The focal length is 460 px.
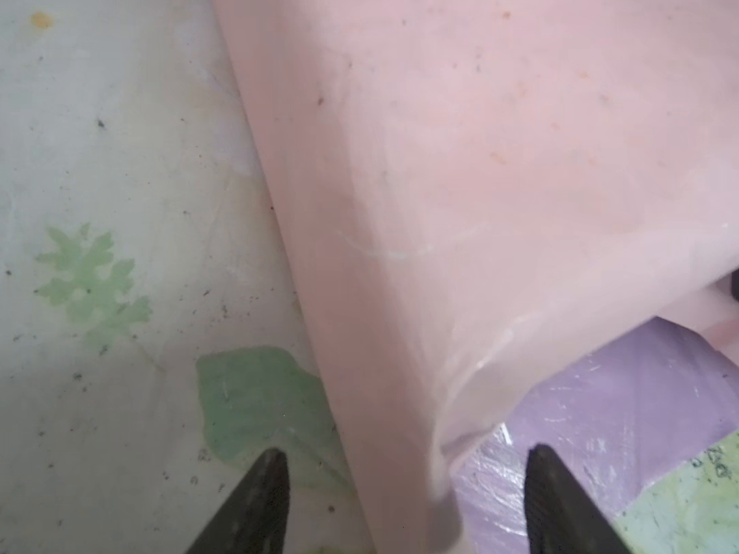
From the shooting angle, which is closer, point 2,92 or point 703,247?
point 703,247

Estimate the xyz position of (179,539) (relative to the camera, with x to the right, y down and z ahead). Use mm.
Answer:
(-46, 60, 128)

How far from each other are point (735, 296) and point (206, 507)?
162 mm

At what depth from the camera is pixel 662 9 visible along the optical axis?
0.11 metres

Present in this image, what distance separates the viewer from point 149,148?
147 mm

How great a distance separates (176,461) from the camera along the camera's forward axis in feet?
0.43

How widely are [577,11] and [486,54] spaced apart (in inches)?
1.24

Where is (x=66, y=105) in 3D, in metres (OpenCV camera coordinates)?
(-0.092, -0.050, 0.144)

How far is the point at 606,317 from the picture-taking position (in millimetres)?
86

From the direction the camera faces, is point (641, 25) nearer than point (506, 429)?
Yes

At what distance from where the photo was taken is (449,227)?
0.08 m

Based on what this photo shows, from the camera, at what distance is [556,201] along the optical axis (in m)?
0.08

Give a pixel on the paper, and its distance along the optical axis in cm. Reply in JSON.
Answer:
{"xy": [479, 104], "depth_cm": 8.8}

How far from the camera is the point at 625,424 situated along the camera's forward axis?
168mm

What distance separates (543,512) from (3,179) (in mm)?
156

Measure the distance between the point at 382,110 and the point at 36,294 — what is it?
0.348 feet

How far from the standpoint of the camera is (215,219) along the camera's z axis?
5.81 inches

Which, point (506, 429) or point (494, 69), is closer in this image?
point (494, 69)
